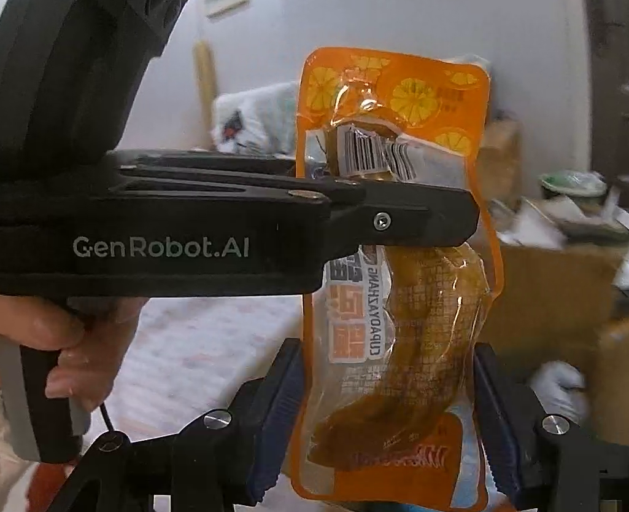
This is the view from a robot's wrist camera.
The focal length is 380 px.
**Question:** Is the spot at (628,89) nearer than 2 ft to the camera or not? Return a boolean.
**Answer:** False

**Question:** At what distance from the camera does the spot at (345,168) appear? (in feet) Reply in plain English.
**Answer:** Its depth is about 0.5 ft.

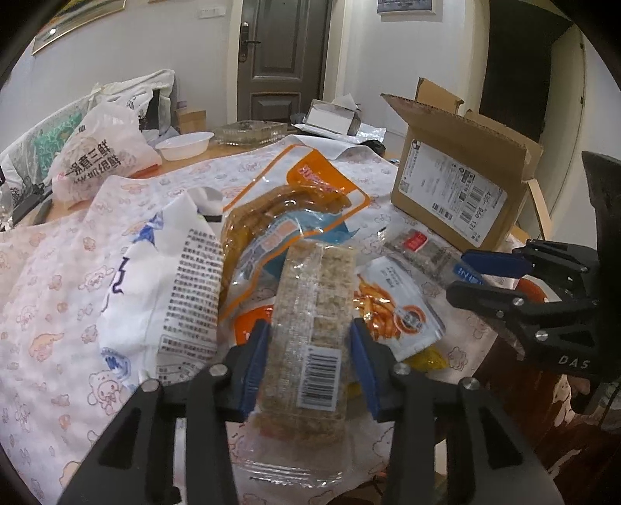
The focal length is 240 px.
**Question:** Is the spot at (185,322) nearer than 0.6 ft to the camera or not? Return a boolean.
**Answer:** True

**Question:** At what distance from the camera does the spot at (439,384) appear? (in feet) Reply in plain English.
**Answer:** Its depth is about 0.2 ft.

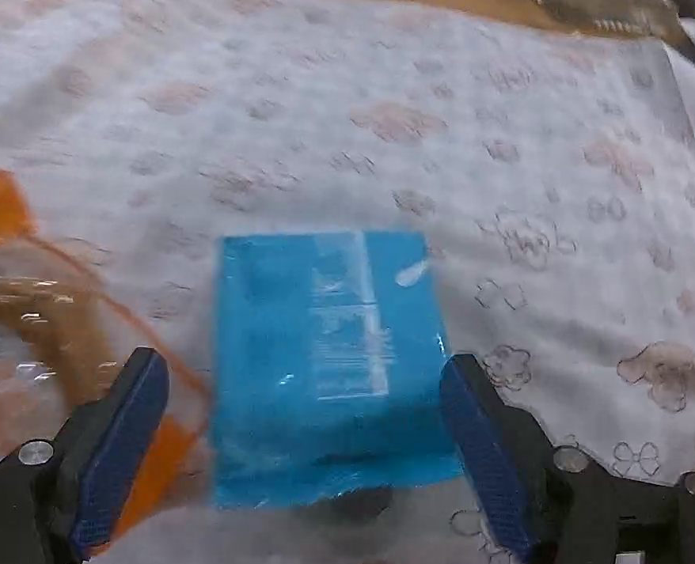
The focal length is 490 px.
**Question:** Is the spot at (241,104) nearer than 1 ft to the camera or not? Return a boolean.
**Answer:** True

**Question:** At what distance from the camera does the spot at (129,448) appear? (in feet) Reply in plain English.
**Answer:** Its depth is about 0.3 ft.

